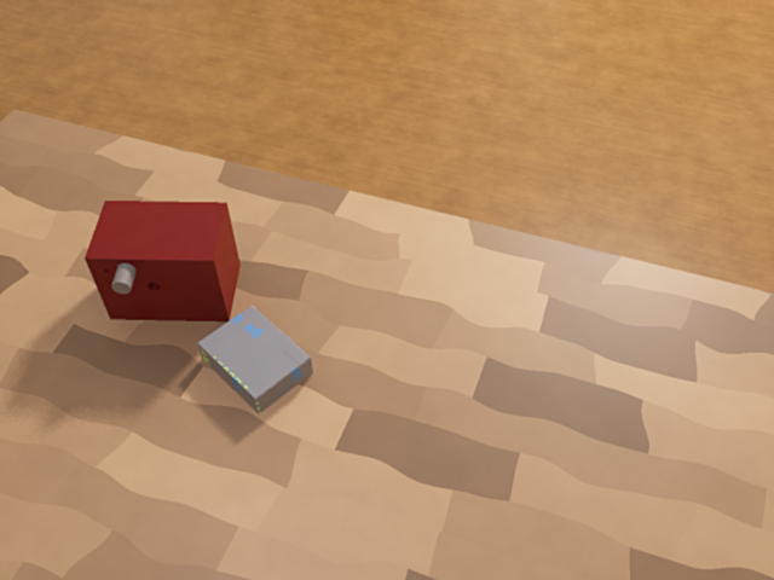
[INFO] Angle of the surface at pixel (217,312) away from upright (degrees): 0
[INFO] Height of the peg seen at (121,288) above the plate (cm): 2
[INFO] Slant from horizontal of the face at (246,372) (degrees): 0
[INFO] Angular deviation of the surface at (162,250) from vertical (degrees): 90
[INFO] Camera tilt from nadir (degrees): 40
